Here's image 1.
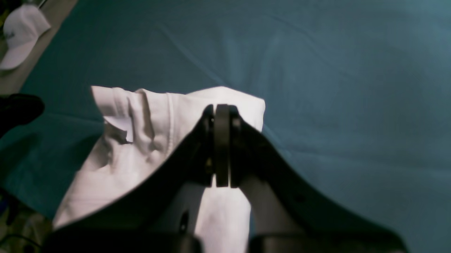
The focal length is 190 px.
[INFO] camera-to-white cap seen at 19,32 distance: 0.575 metres.
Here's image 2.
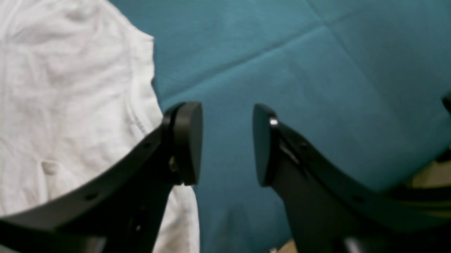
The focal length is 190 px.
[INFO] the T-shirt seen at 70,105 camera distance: 0.207 metres.
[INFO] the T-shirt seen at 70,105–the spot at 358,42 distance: 0.315 metres.
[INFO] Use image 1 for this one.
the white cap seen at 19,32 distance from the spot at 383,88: 0.922 metres.
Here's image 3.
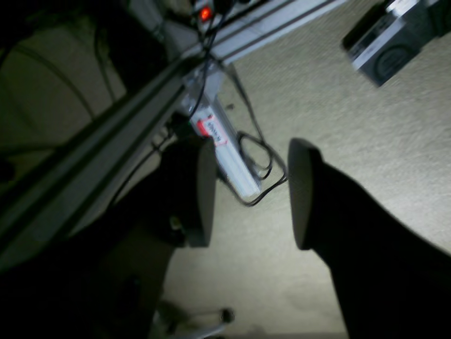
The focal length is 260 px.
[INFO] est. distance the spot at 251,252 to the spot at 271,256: 0.080 metres.
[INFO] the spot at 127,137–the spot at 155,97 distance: 0.107 metres.
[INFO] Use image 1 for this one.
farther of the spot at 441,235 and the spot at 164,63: The spot at 164,63.
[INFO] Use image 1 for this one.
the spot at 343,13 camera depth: 0.286 metres.
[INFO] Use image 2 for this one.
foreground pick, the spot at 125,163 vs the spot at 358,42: The spot at 125,163.
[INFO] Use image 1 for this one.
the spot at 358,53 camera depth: 0.255 metres.
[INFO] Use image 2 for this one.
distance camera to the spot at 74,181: 0.181 metres.
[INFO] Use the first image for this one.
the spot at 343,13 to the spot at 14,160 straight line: 0.653 metres.
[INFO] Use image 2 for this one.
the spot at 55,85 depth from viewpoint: 0.217 metres.
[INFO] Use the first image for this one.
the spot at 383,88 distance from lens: 0.229 metres.
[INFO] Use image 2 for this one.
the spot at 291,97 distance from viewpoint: 0.194 metres.
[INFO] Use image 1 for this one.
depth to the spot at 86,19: 0.506 metres.
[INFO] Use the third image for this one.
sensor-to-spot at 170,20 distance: 0.528 metres.
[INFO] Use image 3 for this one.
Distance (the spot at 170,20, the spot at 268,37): 0.203 metres.
